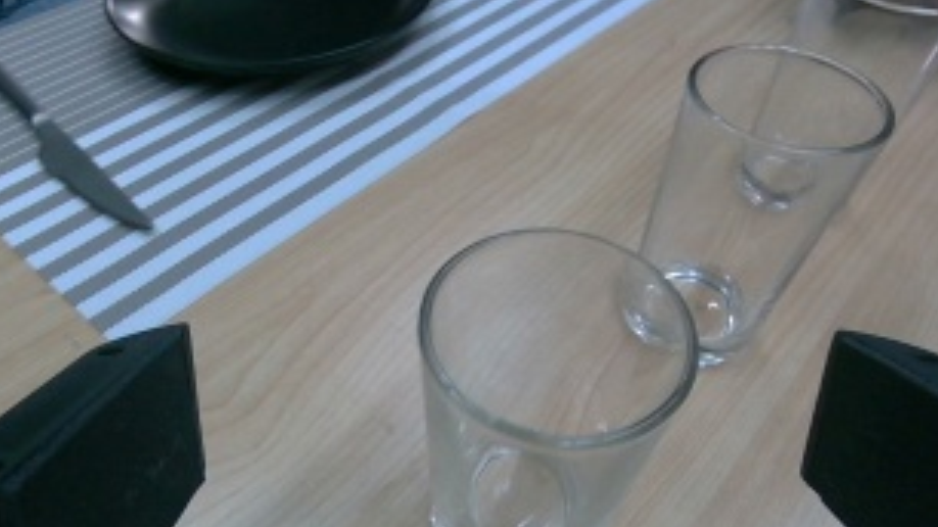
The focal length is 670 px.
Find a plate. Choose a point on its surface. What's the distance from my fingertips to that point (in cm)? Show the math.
Where the fingertips would meet: pixel (498, 378), depth ~ 11.4 cm
Plate: pixel (237, 19), depth ~ 44.1 cm
Forward = object depth - fingertip depth = 44.1 - 11.4 = 32.7 cm
Right of the fingertips ~ -14.6 cm
Down from the fingertips ~ -21.7 cm
Distance = sqrt(forward**2 + right**2 + down**2) = sqrt(32.7**2 + (-14.6)**2 + (-21.7)**2) = 41.9 cm
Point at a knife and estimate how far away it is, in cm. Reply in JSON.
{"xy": [68, 163], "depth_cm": 35.4}
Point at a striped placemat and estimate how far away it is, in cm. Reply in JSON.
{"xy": [240, 157], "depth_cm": 36.2}
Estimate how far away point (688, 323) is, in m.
0.152
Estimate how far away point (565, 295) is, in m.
0.181
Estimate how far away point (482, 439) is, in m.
0.150
